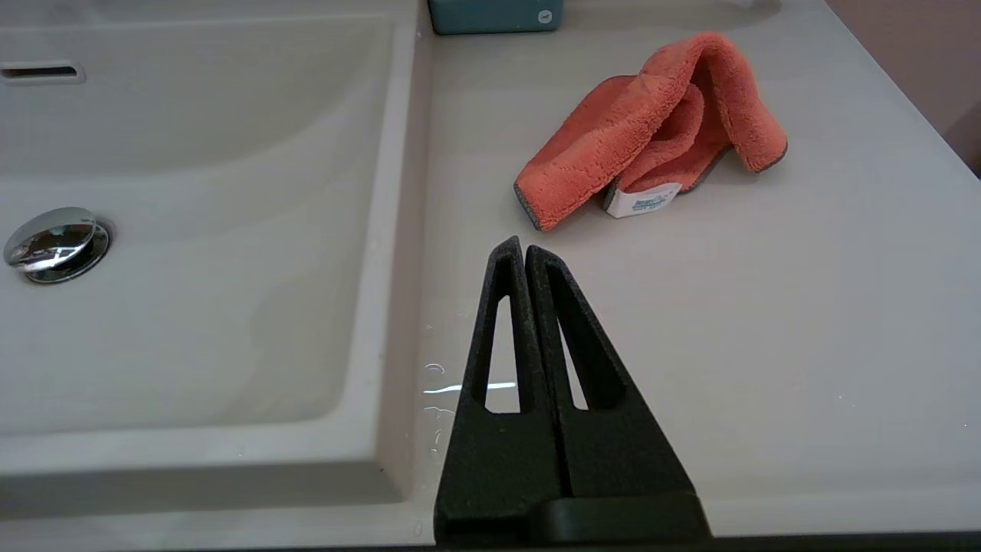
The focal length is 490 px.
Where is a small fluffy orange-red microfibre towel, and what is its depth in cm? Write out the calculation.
Pixel: (652, 127)
Edges: (516, 179), (756, 92)
Size in pixels = √((756 - 516)² + (179 - 92)²) = 255 px
Actual size ≈ 15.6 cm
Distance = focal length × actual size / size in pixels = 490 × 15.6 / 255 = 30.0 cm
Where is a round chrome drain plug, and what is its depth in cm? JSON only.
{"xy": [56, 246], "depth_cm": 36.6}
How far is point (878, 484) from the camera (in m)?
0.227
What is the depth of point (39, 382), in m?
0.307
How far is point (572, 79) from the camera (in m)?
0.427
